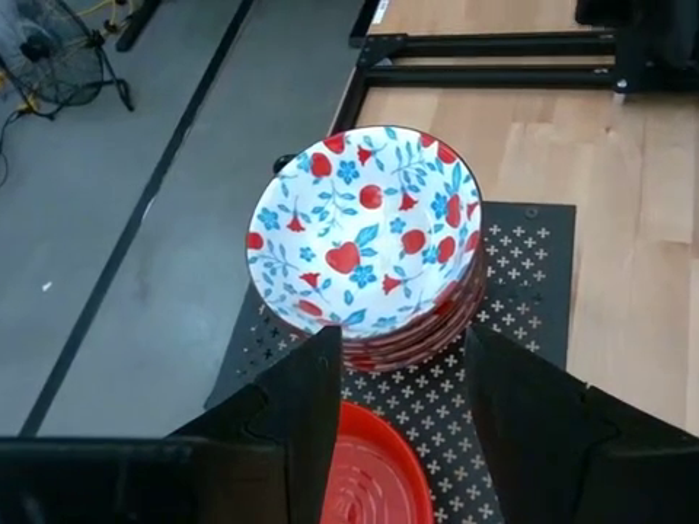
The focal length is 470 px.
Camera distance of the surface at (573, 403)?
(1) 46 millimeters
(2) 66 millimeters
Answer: (2) 66 millimeters
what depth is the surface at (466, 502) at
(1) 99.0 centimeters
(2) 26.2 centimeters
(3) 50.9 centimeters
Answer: (2) 26.2 centimeters
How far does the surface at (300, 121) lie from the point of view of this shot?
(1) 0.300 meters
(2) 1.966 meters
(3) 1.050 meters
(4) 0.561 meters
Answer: (2) 1.966 meters
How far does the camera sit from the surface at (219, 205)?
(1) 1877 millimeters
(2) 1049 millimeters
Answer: (1) 1877 millimeters
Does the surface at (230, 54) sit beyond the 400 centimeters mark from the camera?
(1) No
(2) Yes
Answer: (1) No
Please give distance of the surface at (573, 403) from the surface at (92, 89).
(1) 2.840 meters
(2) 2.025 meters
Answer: (1) 2.840 meters
